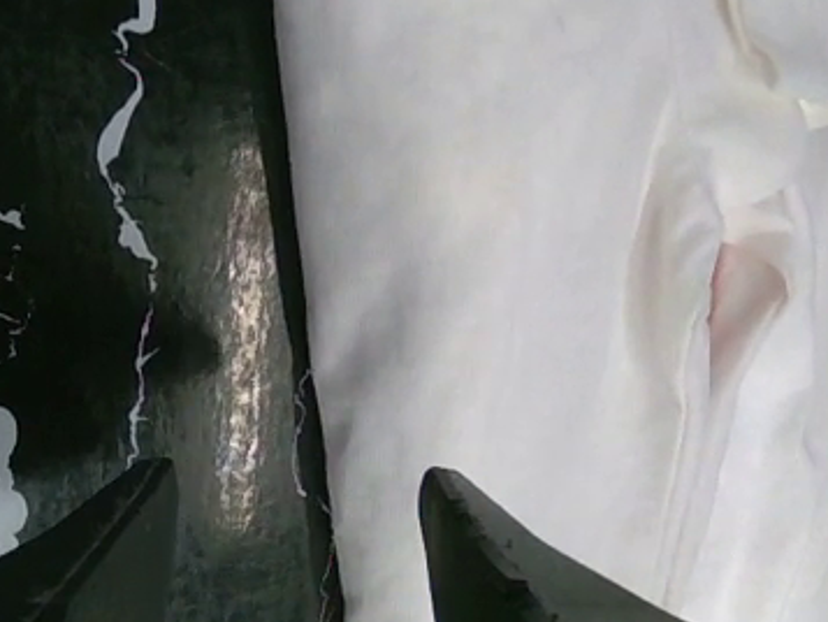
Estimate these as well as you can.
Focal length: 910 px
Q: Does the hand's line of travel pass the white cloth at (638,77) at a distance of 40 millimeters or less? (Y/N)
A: N
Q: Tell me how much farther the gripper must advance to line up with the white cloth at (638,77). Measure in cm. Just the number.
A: 8
